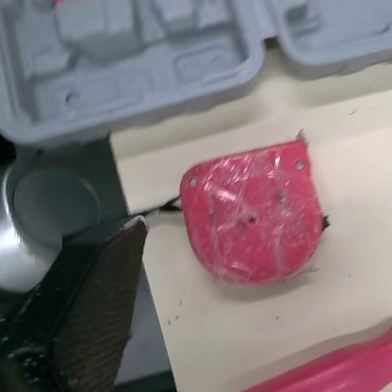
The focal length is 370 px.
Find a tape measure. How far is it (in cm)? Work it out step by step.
Location: (251, 211)
Edge pixels: (187, 234), (318, 199)
Span in pixels = √((318 - 187)² + (234 - 199)²) = 136 px
Real span ≈ 5.5 cm
Distance from the camera = focal length · real span / span in pixels = 370 · 5.5 / 136 = 15.0 cm
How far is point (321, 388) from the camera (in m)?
0.14
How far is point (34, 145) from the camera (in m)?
0.15
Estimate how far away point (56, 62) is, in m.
0.16
